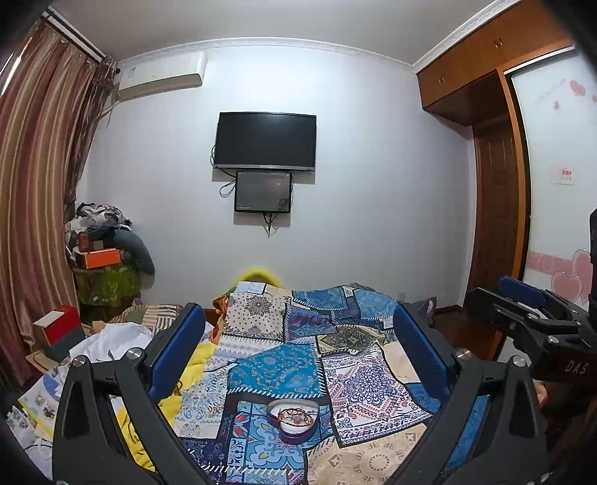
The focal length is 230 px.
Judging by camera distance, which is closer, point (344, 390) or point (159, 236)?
point (344, 390)

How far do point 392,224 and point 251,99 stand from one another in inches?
60.22

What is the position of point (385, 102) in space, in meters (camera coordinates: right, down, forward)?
(0.765, -1.222, 1.657)

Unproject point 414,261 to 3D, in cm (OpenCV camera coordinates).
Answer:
(103.0, 18.8, 186.3)

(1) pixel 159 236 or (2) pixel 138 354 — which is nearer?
(2) pixel 138 354

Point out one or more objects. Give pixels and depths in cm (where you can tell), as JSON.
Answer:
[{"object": "bed", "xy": [377, 459]}, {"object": "wall TV", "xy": [266, 141], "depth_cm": 152.1}, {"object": "patchwork bedspread", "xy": [276, 369], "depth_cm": 49.4}, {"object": "white cloth", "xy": [116, 336], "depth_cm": 64.4}, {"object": "smaller screen", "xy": [263, 191], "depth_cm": 155.8}, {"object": "heart-shaped tin", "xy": [295, 420], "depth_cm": 32.0}]

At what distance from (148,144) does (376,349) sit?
6.616ft

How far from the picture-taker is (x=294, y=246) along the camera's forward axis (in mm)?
1713

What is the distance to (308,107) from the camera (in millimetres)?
1589

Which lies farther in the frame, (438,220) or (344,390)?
(438,220)

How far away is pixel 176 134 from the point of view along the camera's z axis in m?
1.485

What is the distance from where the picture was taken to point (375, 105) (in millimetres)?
1649

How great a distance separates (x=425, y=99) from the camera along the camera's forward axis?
1.623 meters

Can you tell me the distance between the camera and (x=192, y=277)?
1.639 metres

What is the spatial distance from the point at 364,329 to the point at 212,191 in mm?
1388

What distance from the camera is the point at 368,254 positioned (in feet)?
5.884

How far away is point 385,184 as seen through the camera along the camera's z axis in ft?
5.710

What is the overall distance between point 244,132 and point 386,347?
156.5 cm
